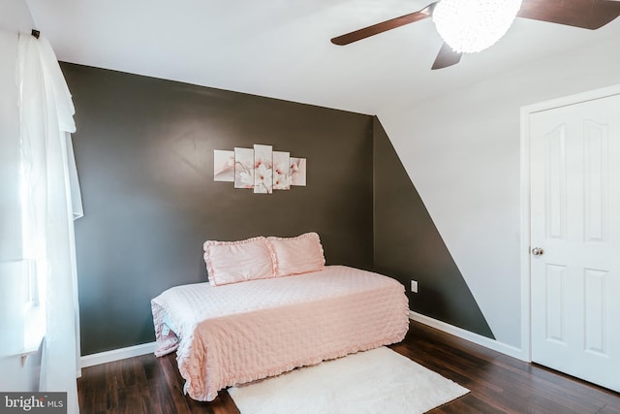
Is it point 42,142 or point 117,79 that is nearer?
point 42,142

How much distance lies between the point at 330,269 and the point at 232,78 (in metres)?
2.19

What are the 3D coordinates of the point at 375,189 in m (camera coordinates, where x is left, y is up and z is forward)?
(-0.86, 0.23, 4.30)

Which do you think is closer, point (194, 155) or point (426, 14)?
point (426, 14)

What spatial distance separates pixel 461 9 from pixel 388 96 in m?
2.22

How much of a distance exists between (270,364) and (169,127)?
2.25 m

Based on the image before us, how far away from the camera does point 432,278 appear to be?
3.55m

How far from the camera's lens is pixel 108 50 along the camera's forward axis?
2.43 metres

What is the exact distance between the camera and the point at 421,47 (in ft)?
7.78

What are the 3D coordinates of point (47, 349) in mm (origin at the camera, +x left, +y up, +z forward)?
(1339, -728, 1664)

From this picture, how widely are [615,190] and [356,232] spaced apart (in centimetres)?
250

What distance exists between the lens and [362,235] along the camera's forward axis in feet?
13.9

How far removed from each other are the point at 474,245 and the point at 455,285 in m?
0.46

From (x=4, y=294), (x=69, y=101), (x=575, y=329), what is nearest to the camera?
(x=4, y=294)

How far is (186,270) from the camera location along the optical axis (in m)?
3.12

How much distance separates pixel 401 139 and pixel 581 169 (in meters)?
1.82

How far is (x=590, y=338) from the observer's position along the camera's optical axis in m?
2.38

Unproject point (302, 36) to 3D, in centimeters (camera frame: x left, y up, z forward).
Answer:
(5, 116, 221)

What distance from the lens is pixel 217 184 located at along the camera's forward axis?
3.29m

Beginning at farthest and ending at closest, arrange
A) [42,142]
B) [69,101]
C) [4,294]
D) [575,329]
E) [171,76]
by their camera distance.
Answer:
[171,76]
[575,329]
[69,101]
[42,142]
[4,294]

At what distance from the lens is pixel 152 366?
8.75 feet

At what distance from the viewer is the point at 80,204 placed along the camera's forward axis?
8.11 ft

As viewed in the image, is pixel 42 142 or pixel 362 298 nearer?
pixel 42 142
